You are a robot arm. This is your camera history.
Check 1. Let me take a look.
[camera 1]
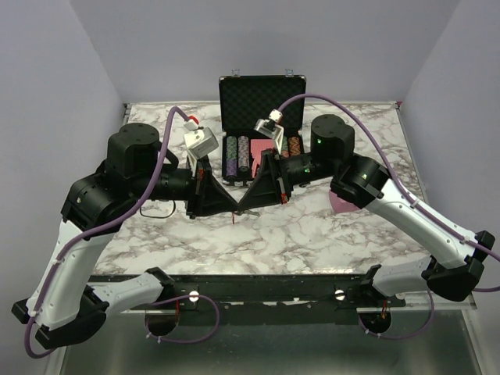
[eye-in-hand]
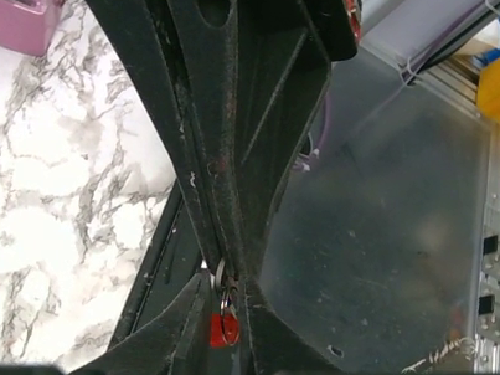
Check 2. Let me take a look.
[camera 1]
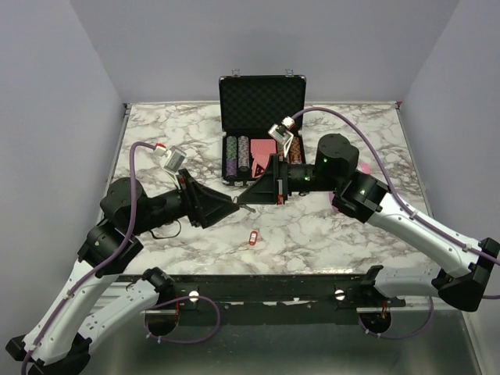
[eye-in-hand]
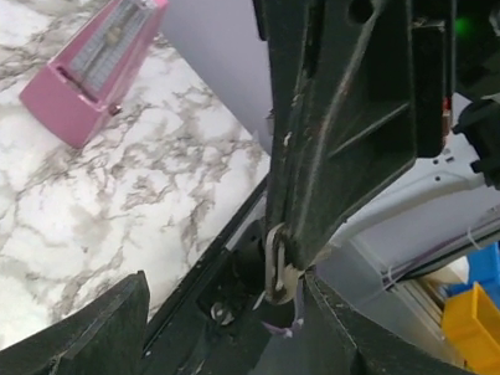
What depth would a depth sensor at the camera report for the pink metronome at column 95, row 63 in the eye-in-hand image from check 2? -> 0.55 m
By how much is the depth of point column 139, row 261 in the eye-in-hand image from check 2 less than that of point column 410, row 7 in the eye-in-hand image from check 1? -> 0.23 m
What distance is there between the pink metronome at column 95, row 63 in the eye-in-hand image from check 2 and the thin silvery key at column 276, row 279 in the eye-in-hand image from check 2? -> 0.47 m
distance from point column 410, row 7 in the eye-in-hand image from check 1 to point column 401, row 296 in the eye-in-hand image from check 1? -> 0.46 m
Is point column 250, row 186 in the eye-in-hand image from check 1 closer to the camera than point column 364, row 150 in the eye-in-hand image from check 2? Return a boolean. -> true
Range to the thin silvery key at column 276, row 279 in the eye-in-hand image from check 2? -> 0.15 m
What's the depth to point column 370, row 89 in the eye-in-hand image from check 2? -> 0.18 m
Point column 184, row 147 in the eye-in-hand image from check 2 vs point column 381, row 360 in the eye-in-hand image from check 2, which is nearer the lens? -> point column 381, row 360 in the eye-in-hand image from check 2
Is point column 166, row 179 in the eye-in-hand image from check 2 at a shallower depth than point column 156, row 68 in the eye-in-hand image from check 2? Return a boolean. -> true
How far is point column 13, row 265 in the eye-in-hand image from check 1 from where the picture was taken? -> 0.49 m
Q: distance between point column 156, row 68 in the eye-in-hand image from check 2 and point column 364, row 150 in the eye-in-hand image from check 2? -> 0.66 m
